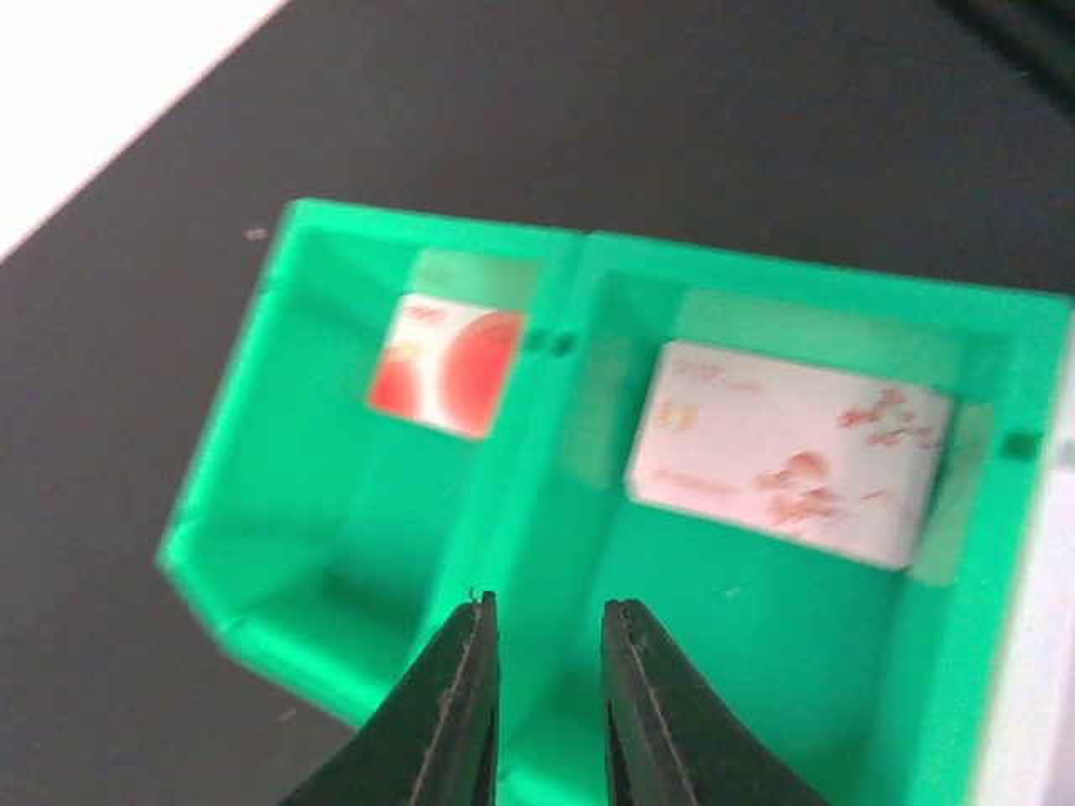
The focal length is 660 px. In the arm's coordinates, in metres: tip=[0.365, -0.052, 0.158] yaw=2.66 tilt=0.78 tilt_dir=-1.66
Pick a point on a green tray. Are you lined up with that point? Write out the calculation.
Green tray: pixel (555, 556)
Where the gripper would land if it went straight down: (700, 602)
Offset right in the image ≈ -0.037 m
Offset up in the image ≈ 0.015 m
Image right, in the arm's axes = (cos(yaw), sin(yaw)) = (cos(2.66), sin(2.66)) = (-0.886, 0.463)
Image up, in the arm's axes = (-sin(yaw), cos(yaw)) = (-0.463, -0.886)
Move = offset right * image right + offset up * image up = -0.037 * (-0.886, 0.463) + 0.015 * (-0.463, -0.886) = (0.026, -0.030) m
New position = tip + move = (0.365, -0.052) + (0.026, -0.030) = (0.391, -0.082) m
Distance to move = sqrt(0.026^2 + (-0.030)^2) = 0.040 m
Lined up (within 0.02 m)? 0.040 >= 0.02, so no
